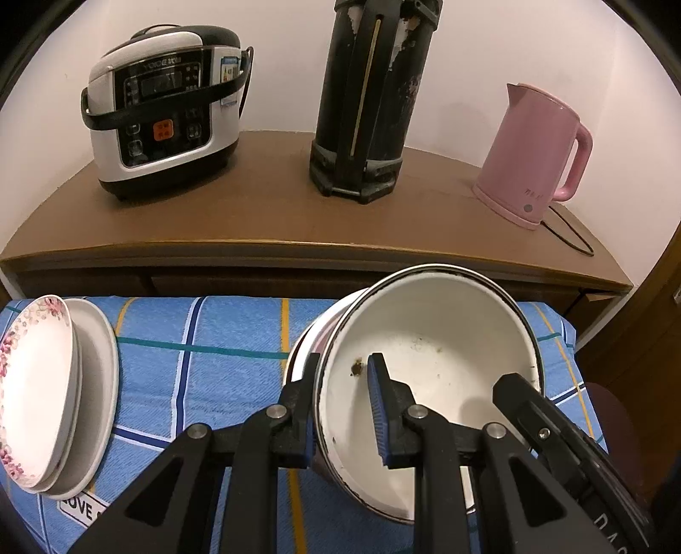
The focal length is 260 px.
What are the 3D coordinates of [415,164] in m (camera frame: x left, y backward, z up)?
(-0.135, -0.432, 0.239)

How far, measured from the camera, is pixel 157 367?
159mm

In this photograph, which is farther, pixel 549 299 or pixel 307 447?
pixel 549 299

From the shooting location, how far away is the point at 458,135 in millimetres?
502

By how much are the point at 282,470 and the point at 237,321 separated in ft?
0.398

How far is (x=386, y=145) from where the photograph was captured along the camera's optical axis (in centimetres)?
24.5

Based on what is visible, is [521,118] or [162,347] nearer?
[162,347]

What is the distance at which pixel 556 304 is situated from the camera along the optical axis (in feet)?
1.175

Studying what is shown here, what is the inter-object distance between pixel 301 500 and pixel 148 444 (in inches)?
4.36

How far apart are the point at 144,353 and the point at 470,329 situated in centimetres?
23.4

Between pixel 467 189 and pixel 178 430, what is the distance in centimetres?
50.7

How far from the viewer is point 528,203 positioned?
12.59 inches

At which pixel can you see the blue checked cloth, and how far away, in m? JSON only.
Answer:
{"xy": [204, 353], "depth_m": 0.177}

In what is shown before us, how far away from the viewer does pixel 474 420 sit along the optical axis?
0.119 m

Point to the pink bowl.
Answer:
(303,347)

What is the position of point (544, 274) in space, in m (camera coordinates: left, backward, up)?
(-0.280, -0.284, 0.026)

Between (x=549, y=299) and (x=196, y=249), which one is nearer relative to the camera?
(x=196, y=249)

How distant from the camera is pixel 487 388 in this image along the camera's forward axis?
119mm

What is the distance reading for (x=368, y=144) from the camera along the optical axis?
0.229 metres
